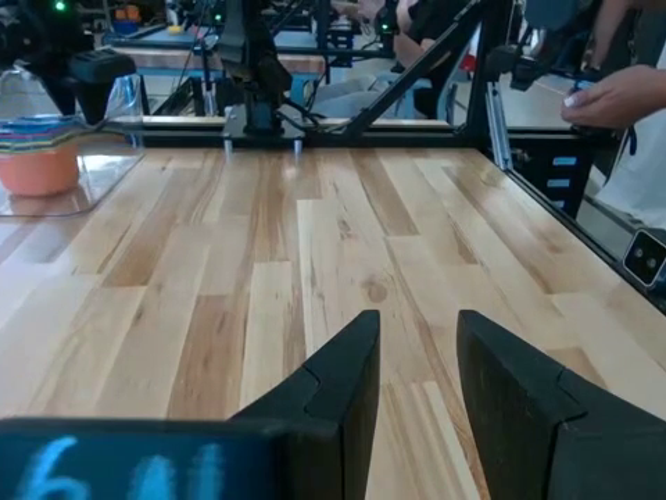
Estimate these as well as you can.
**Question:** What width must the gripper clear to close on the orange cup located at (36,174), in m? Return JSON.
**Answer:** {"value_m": 0.053}

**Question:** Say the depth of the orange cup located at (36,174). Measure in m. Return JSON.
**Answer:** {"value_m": 0.499}

